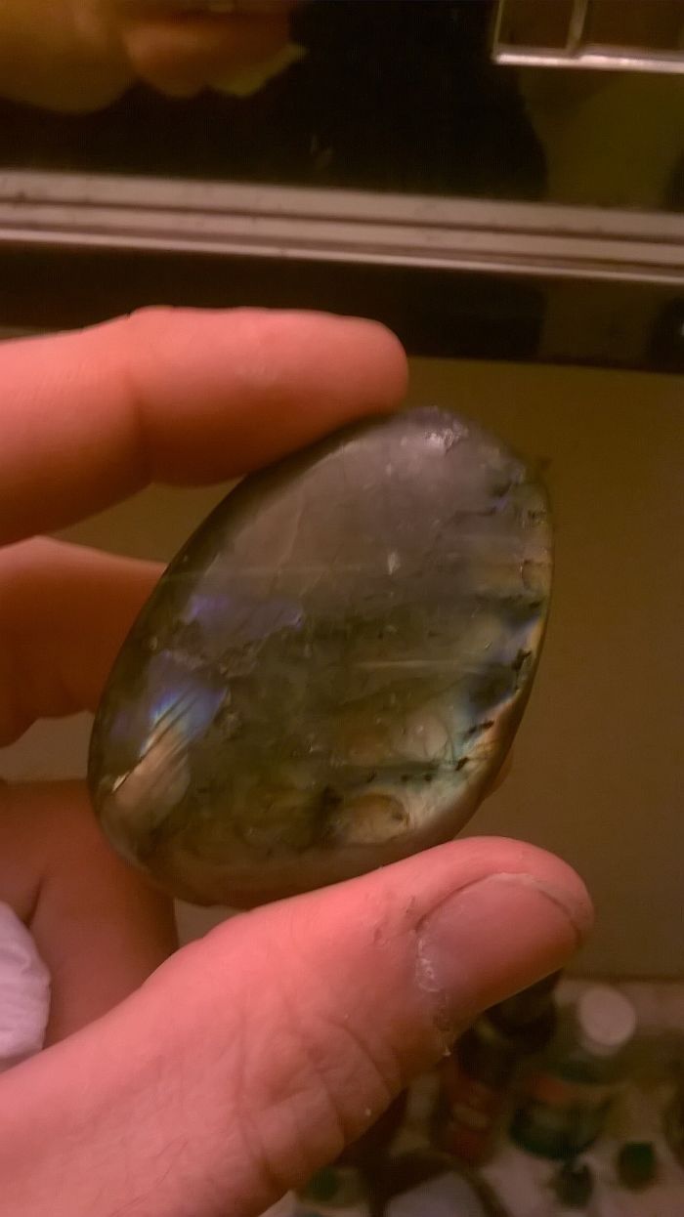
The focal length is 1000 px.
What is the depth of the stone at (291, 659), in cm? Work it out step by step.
Endpoints: (328, 438), (324, 886)
Real size ≈ 5.0 cm
Apparent size = √((328 - 324)² + (886 - 438)²) = 448 px
Depth = focal length × real size / apparent size = 1000 × 5.0 / 448 = 11.2 cm
